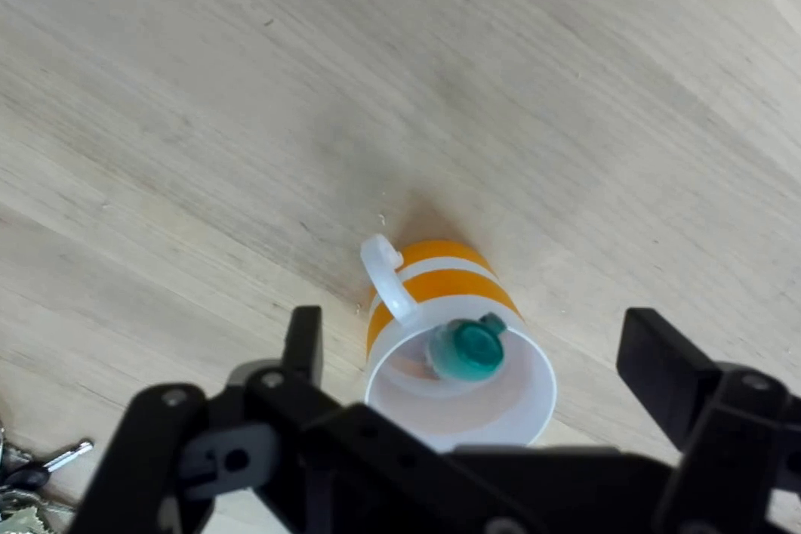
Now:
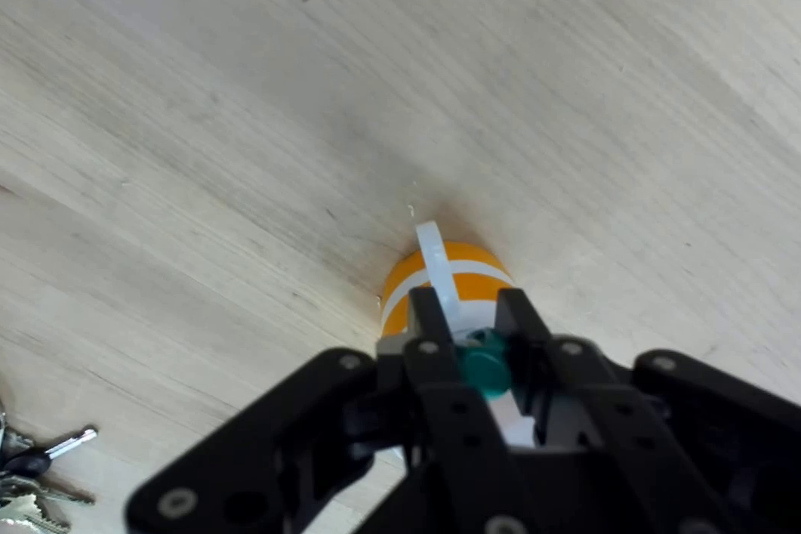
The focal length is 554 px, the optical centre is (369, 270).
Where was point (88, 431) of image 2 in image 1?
[84, 444]
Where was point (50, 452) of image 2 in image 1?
[49, 466]
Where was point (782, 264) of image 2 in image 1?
[750, 257]
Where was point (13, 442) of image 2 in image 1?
[12, 457]
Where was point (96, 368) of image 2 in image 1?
[88, 383]
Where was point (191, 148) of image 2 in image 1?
[166, 169]
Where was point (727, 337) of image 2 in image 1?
[701, 331]
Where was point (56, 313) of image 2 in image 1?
[47, 332]
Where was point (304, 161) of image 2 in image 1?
[276, 176]
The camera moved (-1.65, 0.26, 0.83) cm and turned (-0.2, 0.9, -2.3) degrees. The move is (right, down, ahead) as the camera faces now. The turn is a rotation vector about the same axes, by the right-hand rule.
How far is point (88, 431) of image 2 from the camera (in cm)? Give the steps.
Match in image 1: (84, 444)
Lens distortion: small
With the camera's turn undone = (84, 444) rotated by (0.2, -0.9, 2.3) degrees = (66, 431)
Parallax in x = 66 − 88 = -22 px
Pixels from centre = 66 − 369 = -303 px
Depth = (focal length × move right − pixels from centre × move ahead) ÷ parallax = (554 × (-1.65) − (-303) × 0.83) ÷ (-22) = (-914.1 − (-251.49)) ÷ (-22) = -662.61 ÷ (-22) = 30.1 cm
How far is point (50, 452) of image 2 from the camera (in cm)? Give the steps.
Match in image 1: (49, 466)
Lens distortion: small
With the camera's turn undone = (49, 466) rotated by (0.2, -0.9, 2.3) degrees = (30, 452)
Parallax in x = 30 − 50 = -20 px
Pixels from centre = 30 − 369 = -339 px
Depth = (focal length × move right − pixels from centre × move ahead) ÷ parallax = (554 × (-1.65) − (-339) × 0.83) ÷ (-20) = (-914.1 − (-281.37)) ÷ (-20) = -632.73 ÷ (-20) = 31.6 cm
